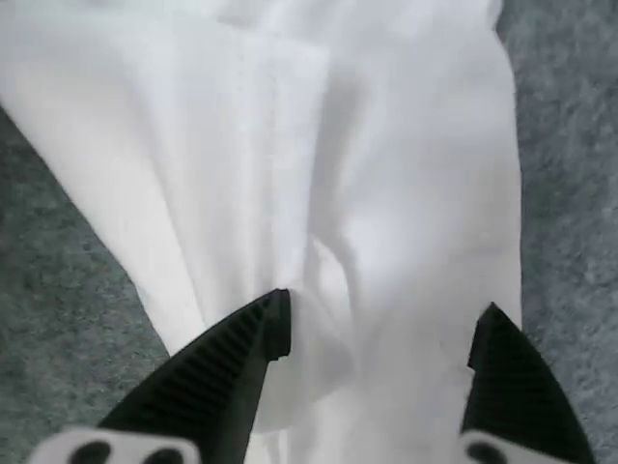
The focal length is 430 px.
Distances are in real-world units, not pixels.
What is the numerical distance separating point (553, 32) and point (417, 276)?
82mm

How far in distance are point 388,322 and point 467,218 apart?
4.2 cm

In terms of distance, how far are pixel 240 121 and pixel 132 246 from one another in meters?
0.051

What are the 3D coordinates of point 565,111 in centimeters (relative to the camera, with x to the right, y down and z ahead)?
(7.7, -3.8, 13.6)

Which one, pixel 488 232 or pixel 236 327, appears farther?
pixel 488 232

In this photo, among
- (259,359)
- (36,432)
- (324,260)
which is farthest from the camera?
(36,432)

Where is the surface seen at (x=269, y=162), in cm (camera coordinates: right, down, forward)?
(-1.4, -2.0, 12.6)

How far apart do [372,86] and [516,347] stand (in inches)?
3.01

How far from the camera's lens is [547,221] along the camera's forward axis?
0.149 metres

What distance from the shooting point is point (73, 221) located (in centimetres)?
13.4

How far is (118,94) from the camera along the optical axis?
11.7cm

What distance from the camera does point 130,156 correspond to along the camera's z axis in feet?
0.401

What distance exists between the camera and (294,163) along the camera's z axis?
0.126m

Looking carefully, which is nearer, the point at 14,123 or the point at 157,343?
the point at 14,123

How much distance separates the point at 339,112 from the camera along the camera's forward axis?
12.2 cm

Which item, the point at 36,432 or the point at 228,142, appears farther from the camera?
the point at 36,432

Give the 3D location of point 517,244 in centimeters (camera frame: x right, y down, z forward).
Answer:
(6.5, 0.4, 14.3)

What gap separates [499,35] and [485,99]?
1.8cm

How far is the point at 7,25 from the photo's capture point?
114mm

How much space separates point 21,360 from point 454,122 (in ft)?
0.527

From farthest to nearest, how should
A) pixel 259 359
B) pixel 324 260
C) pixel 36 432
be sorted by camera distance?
pixel 36 432 > pixel 324 260 > pixel 259 359

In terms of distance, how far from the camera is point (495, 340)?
10.6 cm

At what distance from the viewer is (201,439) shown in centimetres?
7.9
